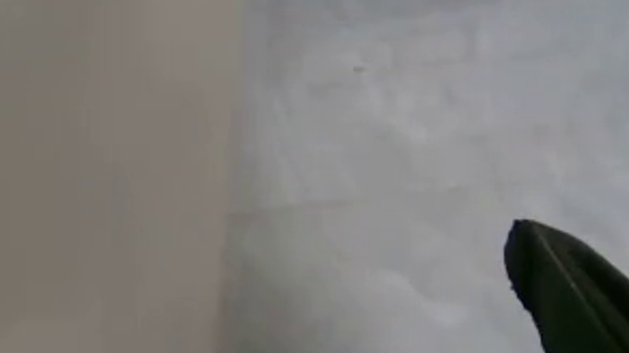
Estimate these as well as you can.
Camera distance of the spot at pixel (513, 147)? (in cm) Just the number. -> 73.7
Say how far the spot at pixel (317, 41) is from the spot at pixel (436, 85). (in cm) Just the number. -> 12.8
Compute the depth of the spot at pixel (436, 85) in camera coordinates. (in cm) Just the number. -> 75.0
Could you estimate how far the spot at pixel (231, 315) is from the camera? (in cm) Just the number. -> 71.5
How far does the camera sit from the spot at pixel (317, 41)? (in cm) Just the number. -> 76.1
